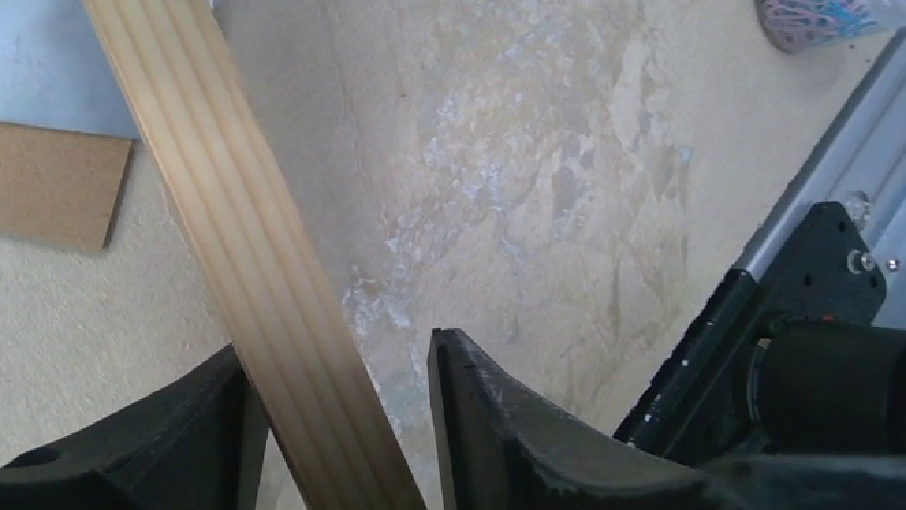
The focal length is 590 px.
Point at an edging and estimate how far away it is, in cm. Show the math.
Location: (232, 211)
Endpoints: (197, 258), (298, 214)
Apparent span = √((298 − 197)² + (258 − 214)²) = 110 px
Physical span ≈ 1.9 cm
Distance = focal length × physical span ÷ apparent span = 590 × 1.9 ÷ 110 = 10.2 cm
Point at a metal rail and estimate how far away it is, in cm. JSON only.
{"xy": [875, 88], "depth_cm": 33.9}
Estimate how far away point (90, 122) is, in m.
0.170
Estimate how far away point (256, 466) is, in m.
0.126
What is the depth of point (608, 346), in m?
0.255
